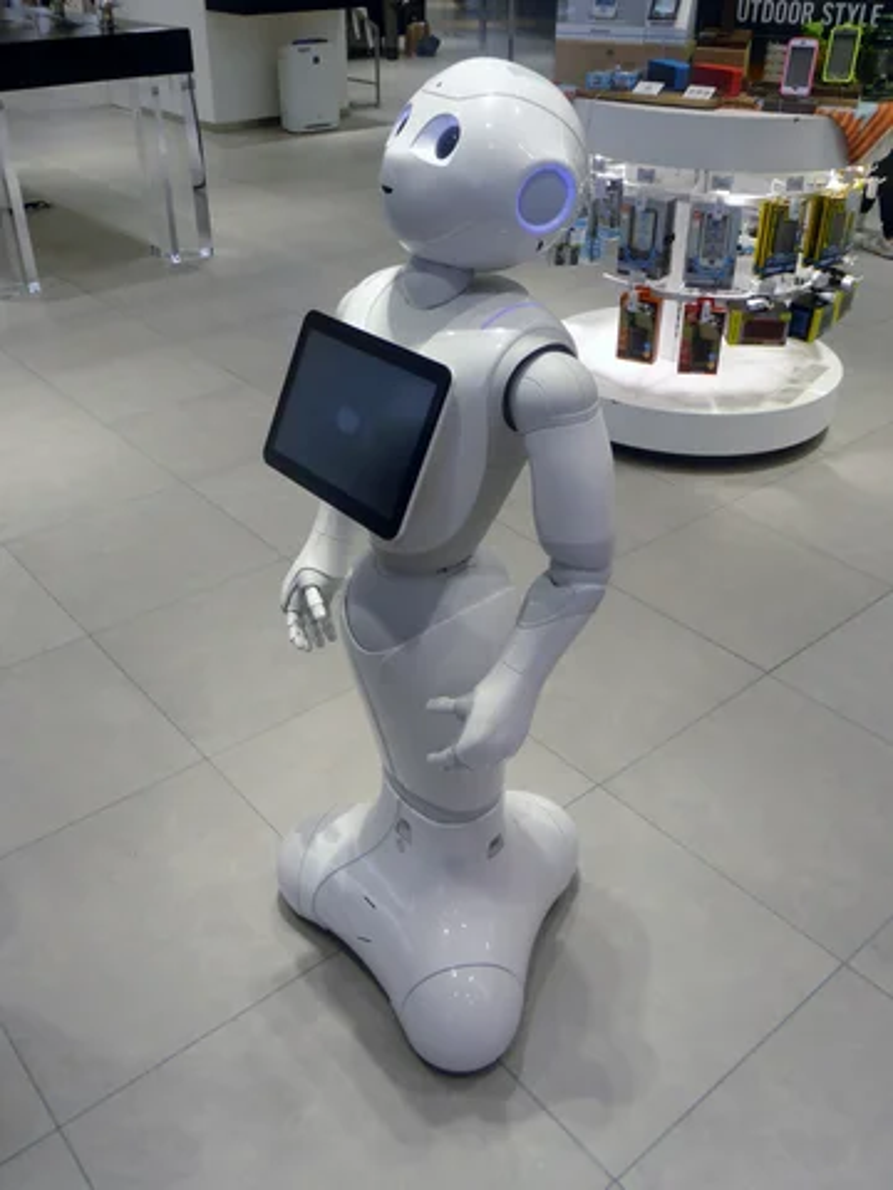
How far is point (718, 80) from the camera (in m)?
2.58
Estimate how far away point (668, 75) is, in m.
2.66
